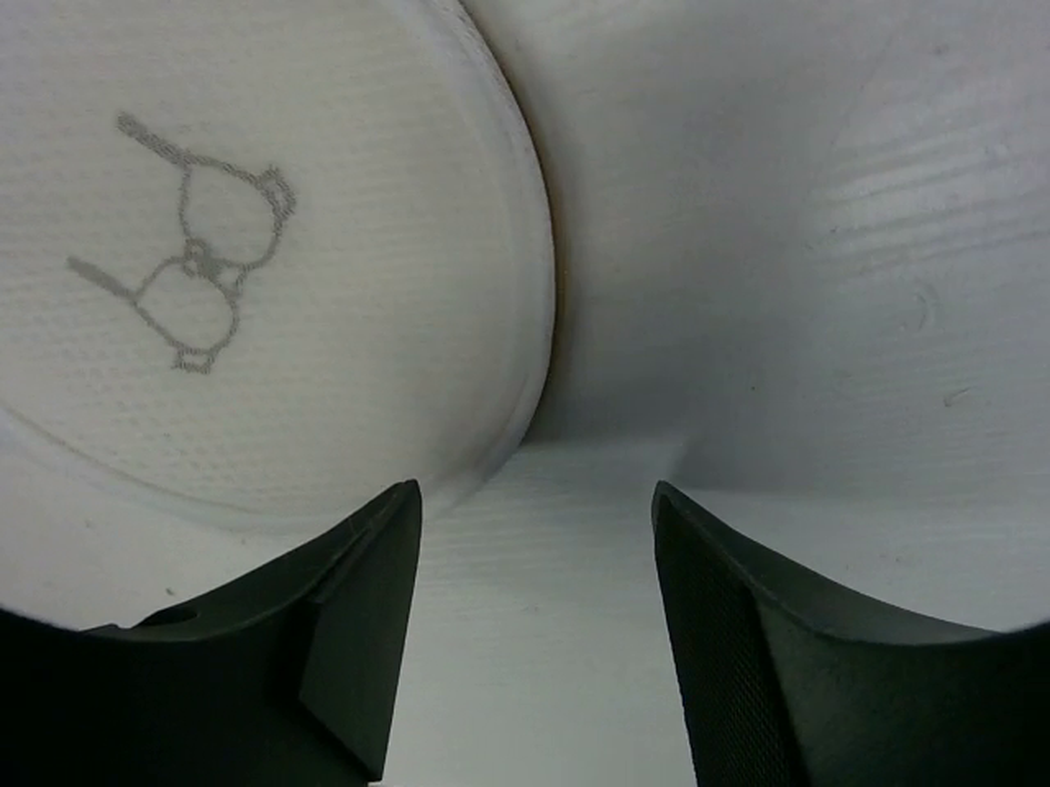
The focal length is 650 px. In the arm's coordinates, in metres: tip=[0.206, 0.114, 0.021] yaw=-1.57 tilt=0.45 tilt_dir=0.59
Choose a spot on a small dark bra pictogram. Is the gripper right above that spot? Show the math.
Small dark bra pictogram: pixel (199, 263)
Spot straight below the gripper: (545, 453)
Offset right in the image ≈ -0.086 m
Offset up in the image ≈ 0.043 m
Image right, in the arm's axes = (cos(yaw), sin(yaw)) = (cos(-1.57), sin(-1.57)) = (0.001, -1.000)
Image up, in the arm's axes = (-sin(yaw), cos(yaw)) = (1.000, 0.001)
Move = offset right × image right + offset up × image up = -0.086 × (0.001, -1.000) + 0.043 × (1.000, 0.001) = (0.043, 0.086) m
Target = tip + move = (0.206, 0.114) + (0.043, 0.086) = (0.249, 0.200) m
Length of the move = √(0.043² + 0.086²) = 0.096 m
Lined up (within 0.02 m)? 0.096 ≥ 0.02, so no
